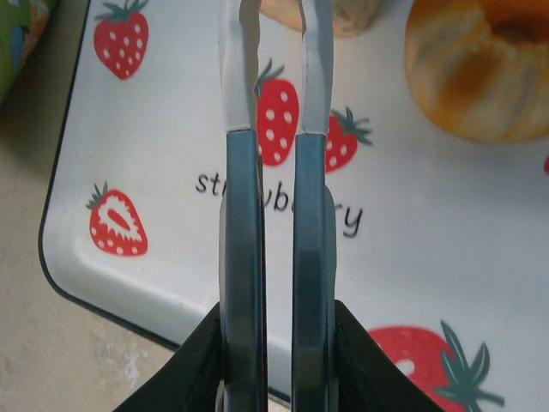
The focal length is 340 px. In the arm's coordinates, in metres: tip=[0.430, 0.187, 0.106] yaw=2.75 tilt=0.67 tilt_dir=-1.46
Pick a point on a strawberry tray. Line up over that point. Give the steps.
Strawberry tray: pixel (412, 215)
Spot straight below the gripper: (279, 318)
Error right in the picture ≈ 0.037 m
Error up in the picture ≈ 0.033 m
Picture right, in the arm's axes = (cos(yaw), sin(yaw)) = (cos(2.75), sin(2.75)) = (-0.924, 0.382)
Picture up, in the arm's axes = (-sin(yaw), cos(yaw)) = (-0.382, -0.924)
Move = error right × picture right + error up × picture up = 0.037 × (-0.924, 0.382) + 0.033 × (-0.382, -0.924) = (-0.047, -0.016) m
Target = tip + move = (0.430, 0.187) + (-0.047, -0.016) = (0.383, 0.171) m
Distance to move = √((-0.047)² + (-0.016)²) = 0.050 m
Lined up to begin with (within 0.02 m)? 0.050 ≥ 0.02, so no
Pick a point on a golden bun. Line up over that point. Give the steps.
Golden bun: pixel (480, 72)
Spot straight below the gripper: (279, 318)
Error right in the picture ≈ 0.062 m
Error up in the picture ≈ 0.082 m
Picture right, in the arm's axes = (cos(yaw), sin(yaw)) = (cos(2.75), sin(2.75)) = (-0.924, 0.382)
Picture up, in the arm's axes = (-sin(yaw), cos(yaw)) = (-0.382, -0.924)
Move = error right × picture right + error up × picture up = 0.062 × (-0.924, 0.382) + 0.082 × (-0.382, -0.924) = (-0.089, -0.052) m
Target = tip + move = (0.430, 0.187) + (-0.089, -0.052) = (0.341, 0.135) m
Distance to move = √((-0.089)² + (-0.052)²) = 0.103 m
Lined up to begin with (within 0.02 m)? 0.103 ≥ 0.02, so no
